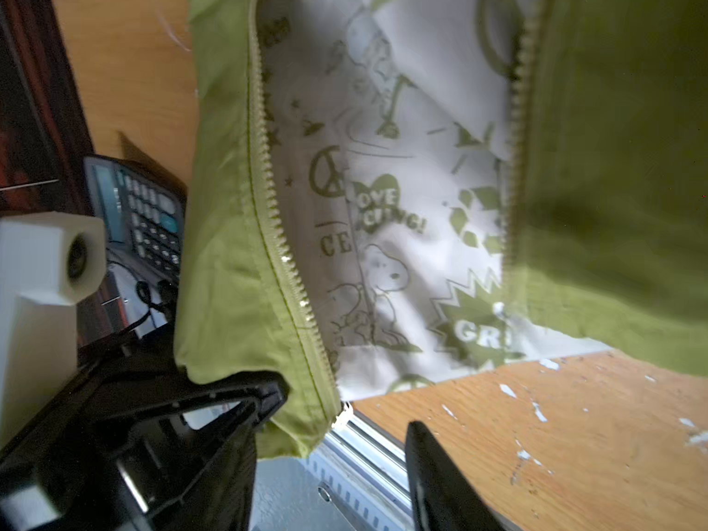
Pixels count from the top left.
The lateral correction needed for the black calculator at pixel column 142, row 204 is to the left.
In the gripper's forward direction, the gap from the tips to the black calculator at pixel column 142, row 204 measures 281mm.
